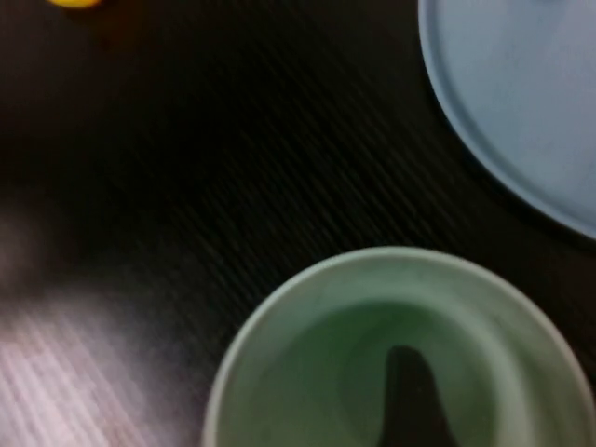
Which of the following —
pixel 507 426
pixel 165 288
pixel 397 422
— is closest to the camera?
pixel 397 422

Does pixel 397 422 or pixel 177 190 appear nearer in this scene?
pixel 397 422

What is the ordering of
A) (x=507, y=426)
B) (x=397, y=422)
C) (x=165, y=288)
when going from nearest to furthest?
(x=397, y=422) < (x=507, y=426) < (x=165, y=288)

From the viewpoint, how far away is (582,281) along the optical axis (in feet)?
0.651

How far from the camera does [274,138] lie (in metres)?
0.228

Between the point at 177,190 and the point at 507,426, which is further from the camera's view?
the point at 177,190

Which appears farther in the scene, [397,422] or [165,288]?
[165,288]

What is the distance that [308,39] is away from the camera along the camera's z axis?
0.232 metres

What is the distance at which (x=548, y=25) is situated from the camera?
0.692ft

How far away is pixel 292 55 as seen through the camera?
0.232 metres

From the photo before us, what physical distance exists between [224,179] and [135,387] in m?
0.091

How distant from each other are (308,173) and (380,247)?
0.134 feet

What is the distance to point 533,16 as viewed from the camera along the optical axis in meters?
0.212

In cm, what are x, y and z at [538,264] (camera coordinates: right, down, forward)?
(8.8, 1.2, 20.2)

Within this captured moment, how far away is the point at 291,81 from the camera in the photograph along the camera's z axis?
0.231 m

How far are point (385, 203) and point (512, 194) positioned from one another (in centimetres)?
4.6

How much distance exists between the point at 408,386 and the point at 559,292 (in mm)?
129

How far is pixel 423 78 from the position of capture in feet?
0.723

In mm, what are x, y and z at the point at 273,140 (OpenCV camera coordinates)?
(-7, -37, 228)

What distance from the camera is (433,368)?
199 mm

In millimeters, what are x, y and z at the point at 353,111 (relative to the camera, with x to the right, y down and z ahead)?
(25, -47, 224)

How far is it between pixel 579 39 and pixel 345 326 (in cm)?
13.6
